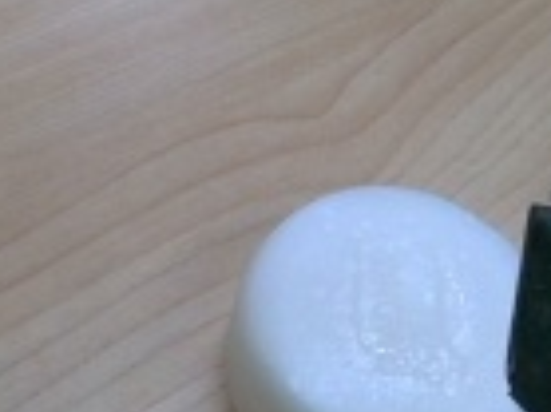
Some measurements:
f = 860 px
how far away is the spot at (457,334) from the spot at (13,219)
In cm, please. 11.3 cm
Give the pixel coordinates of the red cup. I'd need a view that shows the red cup, and this one doesn't.
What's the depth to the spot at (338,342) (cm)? 16.9 cm
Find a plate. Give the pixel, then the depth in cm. This image doesn't seem to have a plate in it.
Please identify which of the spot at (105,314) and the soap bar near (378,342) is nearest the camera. the soap bar near (378,342)
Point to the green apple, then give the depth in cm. This photo doesn't show any green apple.
